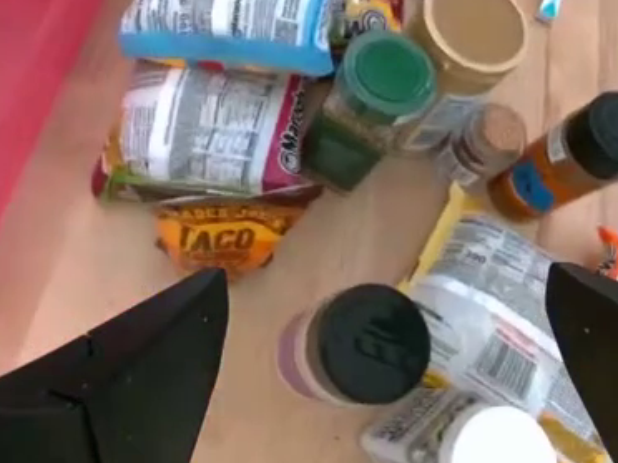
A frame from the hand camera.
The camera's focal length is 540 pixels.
- From the camera's perspective, if the gripper moves sideways to knock the orange spice bottle located at (602, 146) aside, is the gripper side closest to the orange spice bottle located at (602, 146) its left or right? Return JSON.
- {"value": "right"}
- If you tore the picture into two strips with a vertical tear separating the orange spice bottle located at (602, 146) from the white round cap located at (499, 448), which strip would the white round cap located at (499, 448) be on, the left or right strip? Return JSON.
- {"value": "left"}
- If the green-lidded jar were nudged slightly to the left from the camera's view, would the green-lidded jar and the white round cap located at (499, 448) end up closer together or further apart? Return JSON.
- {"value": "further apart"}
